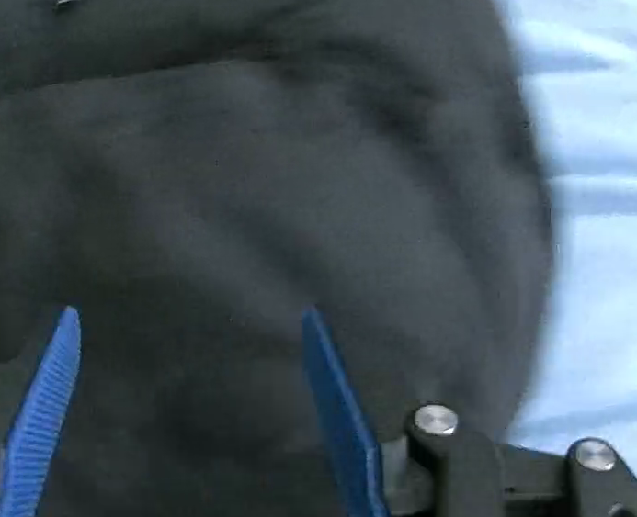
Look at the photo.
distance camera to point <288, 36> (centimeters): 21.7
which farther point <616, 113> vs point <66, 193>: point <616, 113>
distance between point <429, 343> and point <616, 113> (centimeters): 21.1
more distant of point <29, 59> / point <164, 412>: point <29, 59>
